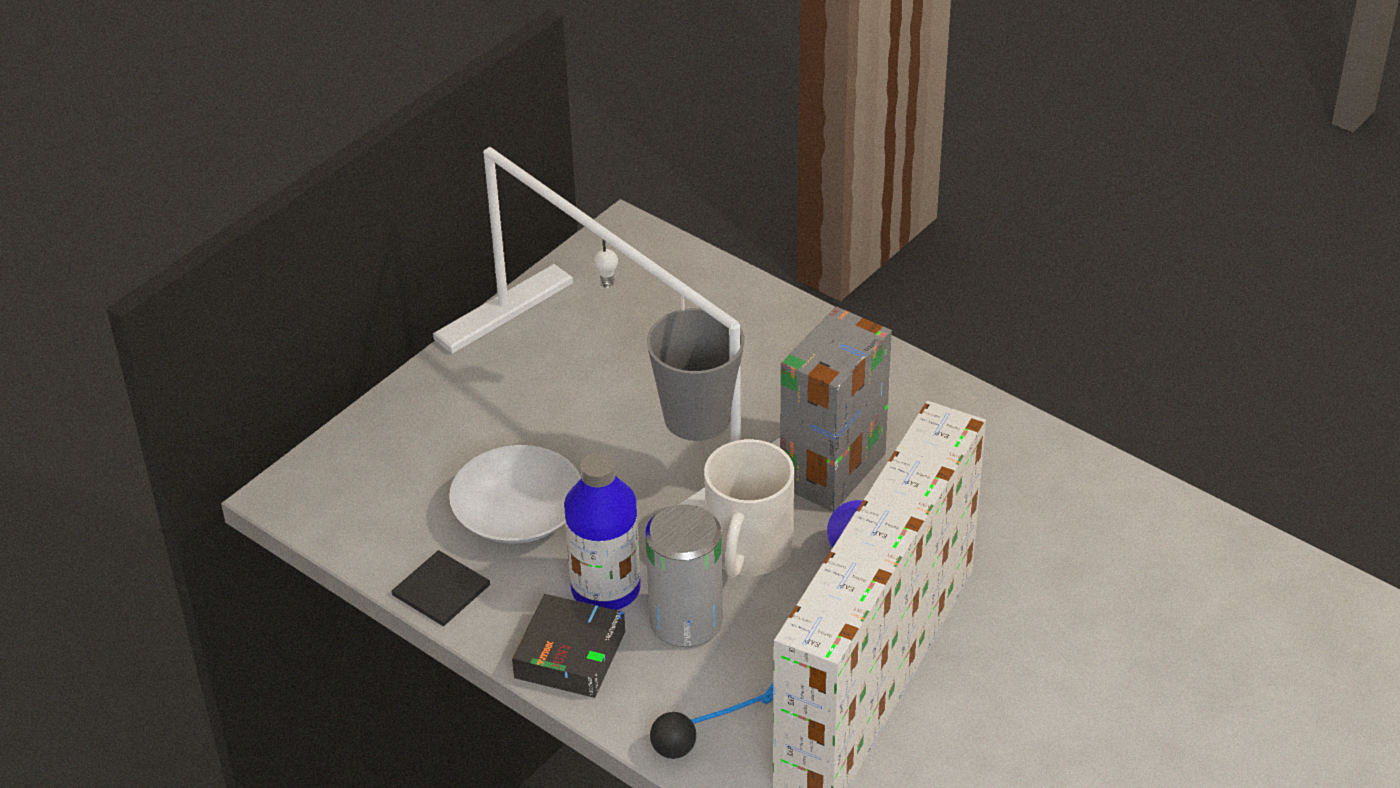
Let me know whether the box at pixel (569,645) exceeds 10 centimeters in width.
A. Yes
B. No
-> B
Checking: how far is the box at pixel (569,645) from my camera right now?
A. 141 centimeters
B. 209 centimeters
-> B
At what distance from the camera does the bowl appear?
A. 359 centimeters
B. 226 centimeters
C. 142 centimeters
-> B
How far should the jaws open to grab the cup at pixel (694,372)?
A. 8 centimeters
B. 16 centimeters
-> A
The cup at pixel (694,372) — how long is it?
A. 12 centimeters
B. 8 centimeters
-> A
